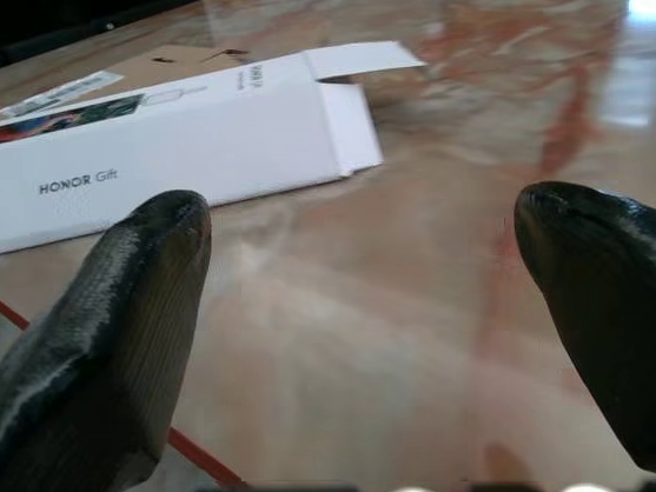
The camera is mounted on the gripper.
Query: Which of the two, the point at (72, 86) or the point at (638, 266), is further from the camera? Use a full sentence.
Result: Comparing the point at (638, 266) and the point at (72, 86), the more distant object is the point at (72, 86).
